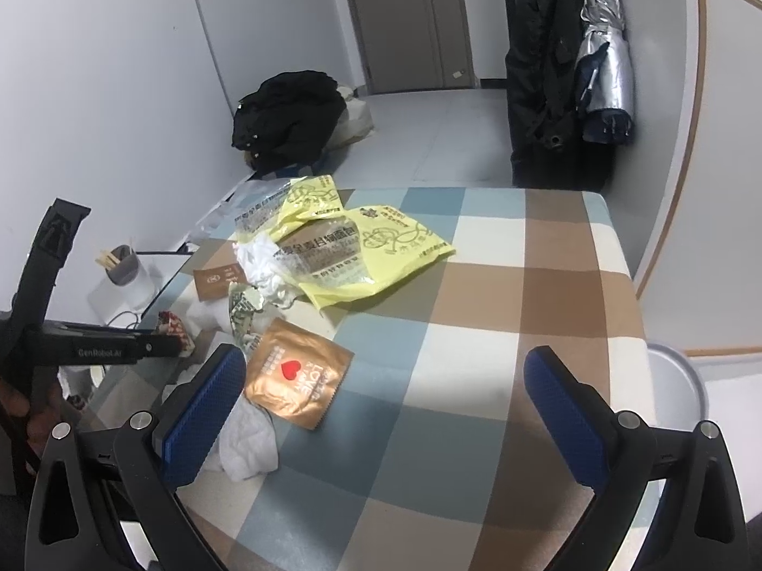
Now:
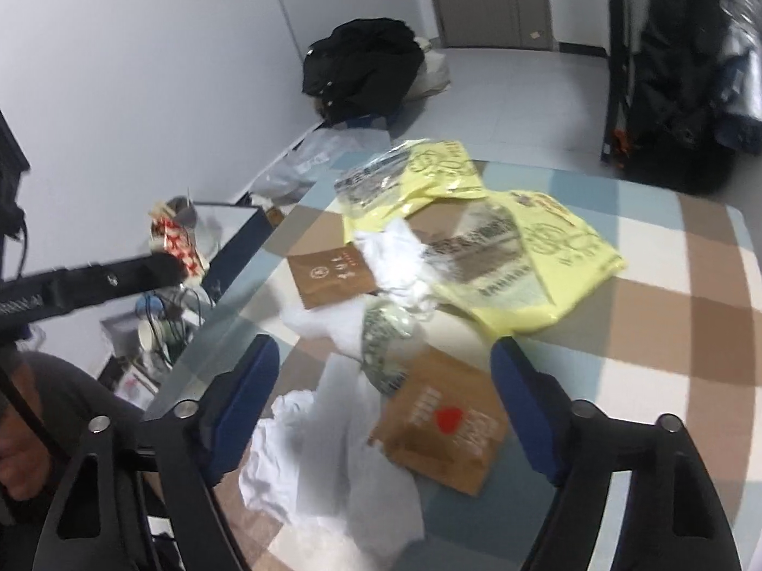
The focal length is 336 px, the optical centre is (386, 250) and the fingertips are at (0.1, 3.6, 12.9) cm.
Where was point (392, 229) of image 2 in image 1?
[259, 240]
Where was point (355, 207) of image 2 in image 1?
[247, 234]
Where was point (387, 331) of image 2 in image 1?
[245, 306]
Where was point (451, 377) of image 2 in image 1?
[292, 339]
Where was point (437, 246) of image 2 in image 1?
[289, 248]
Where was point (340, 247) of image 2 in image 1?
[232, 263]
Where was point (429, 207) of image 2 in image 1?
[302, 228]
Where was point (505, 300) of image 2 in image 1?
[335, 281]
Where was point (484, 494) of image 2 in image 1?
[320, 429]
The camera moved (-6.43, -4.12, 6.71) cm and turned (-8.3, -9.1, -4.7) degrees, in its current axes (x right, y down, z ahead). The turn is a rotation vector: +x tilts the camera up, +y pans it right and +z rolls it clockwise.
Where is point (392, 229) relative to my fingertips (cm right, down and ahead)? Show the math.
In image 1: (259, 240)
Lens distortion: too large to triangulate
Depth: about 20.6 cm
Right of the camera = (x - centre x) * depth / focal length = (392 - 386) * 20.6 / 336 = 0.4 cm
Down from the camera = (y - centre y) * depth / focal length = (229 - 250) * 20.6 / 336 = -1.3 cm
Offset = (right, down, depth) - fingertips = (0.4, -1.3, 20.6) - (0.1, 3.6, 12.9) = (0.3, -4.9, 7.7) cm
Is that point where the fingertips would close? no
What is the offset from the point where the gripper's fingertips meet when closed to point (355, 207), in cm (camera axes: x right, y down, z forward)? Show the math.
In image 1: (247, 234)
Lens distortion: too large to triangulate
Depth: about 28.2 cm
Right of the camera = (x - centre x) * depth / focal length = (355 - 386) * 28.2 / 336 = -2.6 cm
Down from the camera = (y - centre y) * depth / focal length = (207 - 250) * 28.2 / 336 = -3.6 cm
Offset = (right, down, depth) - fingertips = (-2.6, -3.6, 28.2) - (0.1, 3.6, 12.9) = (-2.7, -7.2, 15.3) cm
Is that point where the fingertips would close? no
